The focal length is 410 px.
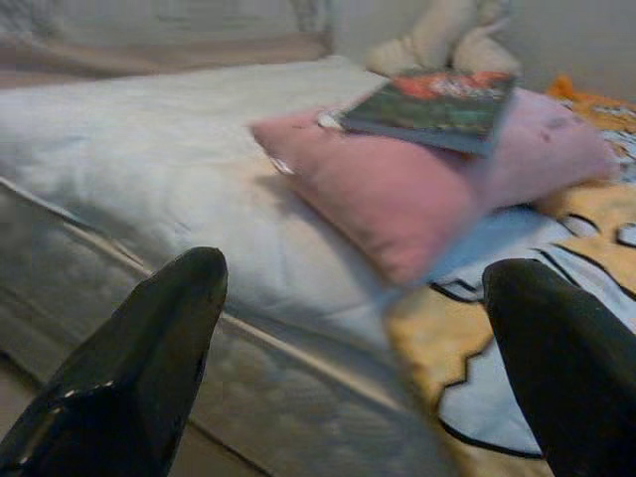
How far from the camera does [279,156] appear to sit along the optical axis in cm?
44.6

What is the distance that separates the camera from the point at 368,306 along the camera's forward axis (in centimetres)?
37.2

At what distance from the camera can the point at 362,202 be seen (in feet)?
1.17

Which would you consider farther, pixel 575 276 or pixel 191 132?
pixel 191 132

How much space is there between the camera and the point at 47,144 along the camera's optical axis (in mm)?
582

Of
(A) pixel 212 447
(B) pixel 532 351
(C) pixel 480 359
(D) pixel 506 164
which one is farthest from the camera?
(A) pixel 212 447

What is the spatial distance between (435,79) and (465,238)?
0.647 ft

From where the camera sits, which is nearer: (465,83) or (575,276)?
(575,276)

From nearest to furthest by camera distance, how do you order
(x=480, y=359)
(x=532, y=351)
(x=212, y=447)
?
(x=532, y=351) → (x=480, y=359) → (x=212, y=447)

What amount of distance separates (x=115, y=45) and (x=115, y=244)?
63.9cm

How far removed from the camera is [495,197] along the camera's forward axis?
38.9 centimetres

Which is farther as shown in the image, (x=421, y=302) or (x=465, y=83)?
(x=465, y=83)

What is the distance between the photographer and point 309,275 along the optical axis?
15.48 inches

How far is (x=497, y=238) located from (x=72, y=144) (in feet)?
1.90

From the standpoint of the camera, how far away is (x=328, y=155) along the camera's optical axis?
394mm

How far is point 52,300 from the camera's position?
1.992 ft

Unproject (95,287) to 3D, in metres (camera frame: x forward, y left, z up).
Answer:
(0.529, 0.297, -0.063)

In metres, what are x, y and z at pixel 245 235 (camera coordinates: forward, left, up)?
(0.432, 0.081, 0.005)

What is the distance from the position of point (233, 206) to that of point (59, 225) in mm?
247

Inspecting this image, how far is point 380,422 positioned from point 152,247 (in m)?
0.30

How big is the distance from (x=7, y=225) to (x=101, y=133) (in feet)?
0.61

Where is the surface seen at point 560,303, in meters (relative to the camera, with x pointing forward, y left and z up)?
(0.073, -0.043, -0.012)

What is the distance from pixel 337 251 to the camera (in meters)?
0.40
